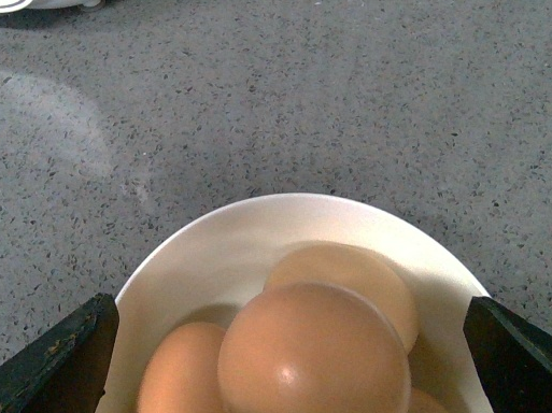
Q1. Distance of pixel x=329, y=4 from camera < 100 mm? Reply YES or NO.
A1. NO

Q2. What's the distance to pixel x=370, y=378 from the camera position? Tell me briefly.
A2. It's about 84 mm away.

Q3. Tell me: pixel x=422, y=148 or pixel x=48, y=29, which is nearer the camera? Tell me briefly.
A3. Pixel x=422, y=148, it seems.

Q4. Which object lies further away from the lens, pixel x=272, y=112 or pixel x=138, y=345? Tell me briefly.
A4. Probably pixel x=272, y=112.

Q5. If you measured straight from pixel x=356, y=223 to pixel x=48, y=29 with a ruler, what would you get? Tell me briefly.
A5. I get 245 mm.

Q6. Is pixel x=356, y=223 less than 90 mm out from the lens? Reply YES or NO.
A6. NO

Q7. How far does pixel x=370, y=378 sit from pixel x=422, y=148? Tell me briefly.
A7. Somewhere around 158 mm.

